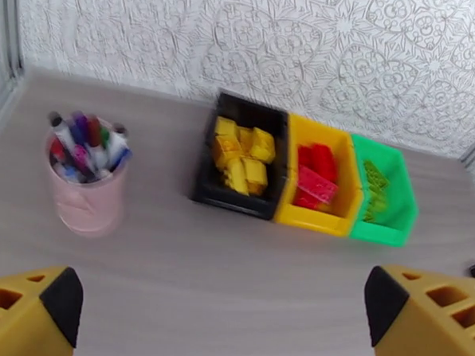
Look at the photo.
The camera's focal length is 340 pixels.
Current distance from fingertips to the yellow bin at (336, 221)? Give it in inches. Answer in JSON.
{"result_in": 16.6}
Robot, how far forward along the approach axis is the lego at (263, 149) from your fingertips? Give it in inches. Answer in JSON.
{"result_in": 15.3}
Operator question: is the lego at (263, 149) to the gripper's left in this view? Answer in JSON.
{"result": false}
